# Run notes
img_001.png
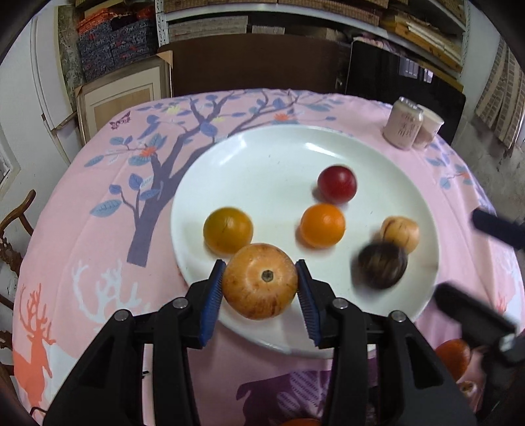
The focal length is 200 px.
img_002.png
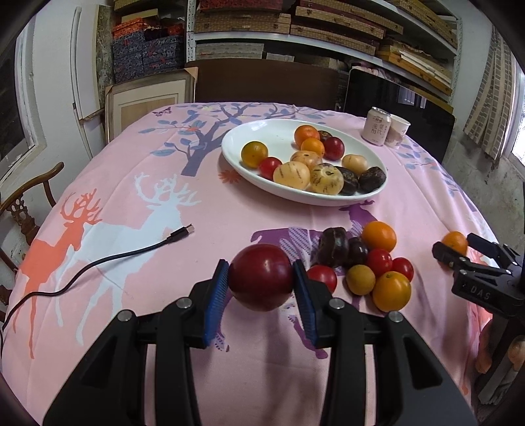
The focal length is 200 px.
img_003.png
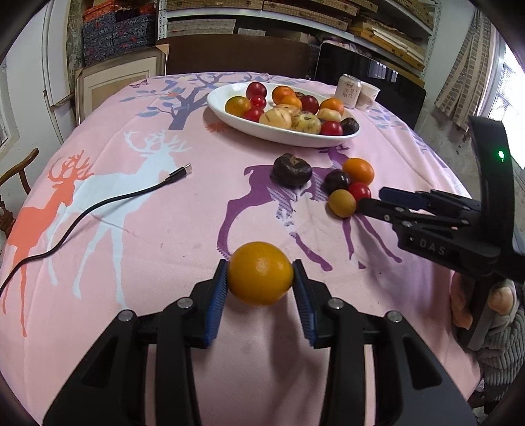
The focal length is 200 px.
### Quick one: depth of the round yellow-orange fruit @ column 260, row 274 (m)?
0.102m

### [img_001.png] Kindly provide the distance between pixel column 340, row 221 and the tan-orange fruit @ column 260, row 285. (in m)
0.087m

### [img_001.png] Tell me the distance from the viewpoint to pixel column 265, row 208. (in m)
0.194m

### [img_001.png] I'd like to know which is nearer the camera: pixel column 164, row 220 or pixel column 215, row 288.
Pixel column 215, row 288

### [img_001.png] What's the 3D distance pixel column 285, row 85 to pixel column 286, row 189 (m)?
0.895m

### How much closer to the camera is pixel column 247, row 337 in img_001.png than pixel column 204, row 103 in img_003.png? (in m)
0.224m

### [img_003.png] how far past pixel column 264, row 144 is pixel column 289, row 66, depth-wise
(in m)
0.691m

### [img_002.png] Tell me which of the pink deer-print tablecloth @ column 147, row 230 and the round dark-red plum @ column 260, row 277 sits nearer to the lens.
The round dark-red plum

